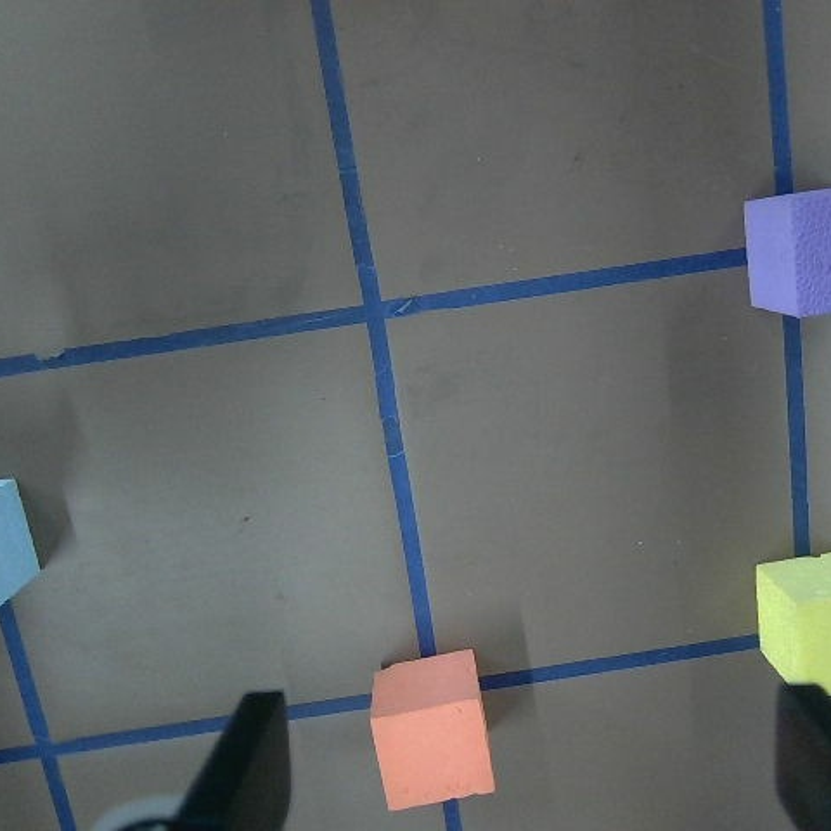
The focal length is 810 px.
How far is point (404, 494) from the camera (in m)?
0.475
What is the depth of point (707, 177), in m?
0.444
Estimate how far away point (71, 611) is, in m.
0.482
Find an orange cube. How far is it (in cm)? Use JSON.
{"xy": [426, 705], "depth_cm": 44.1}
